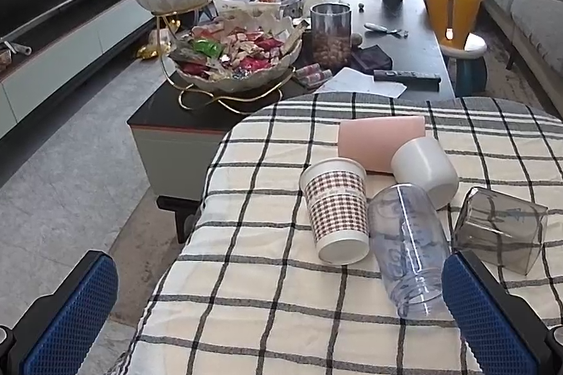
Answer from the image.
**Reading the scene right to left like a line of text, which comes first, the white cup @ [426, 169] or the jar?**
the white cup

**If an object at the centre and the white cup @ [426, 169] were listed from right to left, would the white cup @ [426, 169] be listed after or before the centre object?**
before

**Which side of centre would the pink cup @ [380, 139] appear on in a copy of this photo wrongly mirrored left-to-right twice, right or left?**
right

